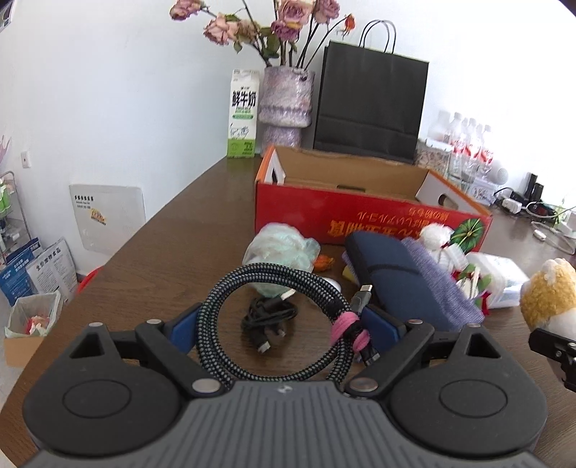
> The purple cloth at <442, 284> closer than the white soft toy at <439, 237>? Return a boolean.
true
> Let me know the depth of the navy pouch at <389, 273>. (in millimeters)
218 millimeters
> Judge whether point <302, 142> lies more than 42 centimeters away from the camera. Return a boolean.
true
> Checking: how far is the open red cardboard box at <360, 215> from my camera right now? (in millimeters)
288 millimeters
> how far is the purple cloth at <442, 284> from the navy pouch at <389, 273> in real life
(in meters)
0.065 meters
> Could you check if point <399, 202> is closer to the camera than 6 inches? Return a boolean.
false
